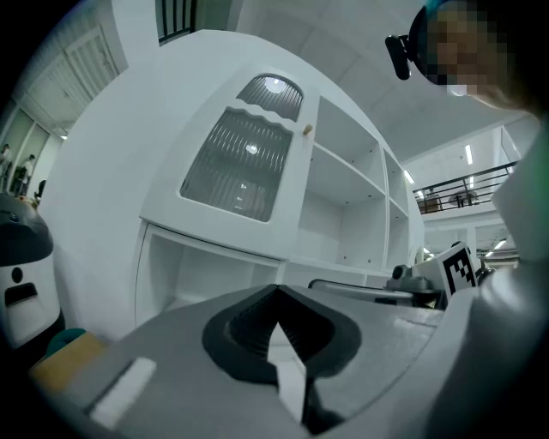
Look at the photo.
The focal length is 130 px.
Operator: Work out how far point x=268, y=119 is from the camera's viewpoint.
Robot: 27.4 cm
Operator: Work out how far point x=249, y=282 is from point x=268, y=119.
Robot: 52.6 cm
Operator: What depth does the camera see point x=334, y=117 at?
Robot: 47.2 cm
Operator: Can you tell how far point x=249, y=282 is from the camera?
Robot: 45.5 cm
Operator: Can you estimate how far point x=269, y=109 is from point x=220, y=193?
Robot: 27.1 cm
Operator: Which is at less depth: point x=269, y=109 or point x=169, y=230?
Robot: point x=169, y=230
